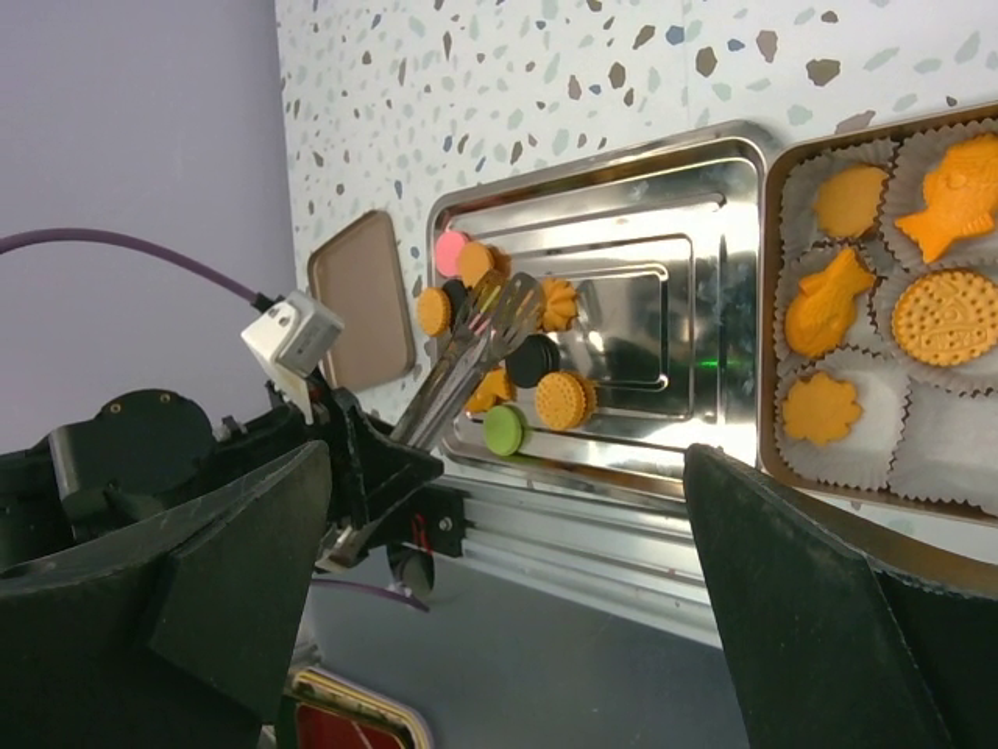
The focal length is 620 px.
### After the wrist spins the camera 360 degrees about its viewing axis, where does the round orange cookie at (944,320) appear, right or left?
right

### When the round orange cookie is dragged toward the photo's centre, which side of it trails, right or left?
right

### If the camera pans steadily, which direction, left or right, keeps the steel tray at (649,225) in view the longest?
right

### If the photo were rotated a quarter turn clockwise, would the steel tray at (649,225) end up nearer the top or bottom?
bottom

